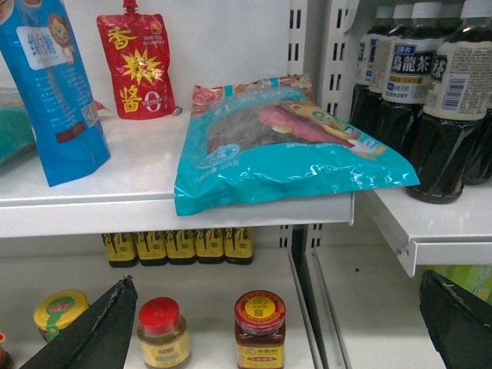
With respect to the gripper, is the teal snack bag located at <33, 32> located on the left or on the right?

left

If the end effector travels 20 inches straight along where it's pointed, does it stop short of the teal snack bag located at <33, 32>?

no

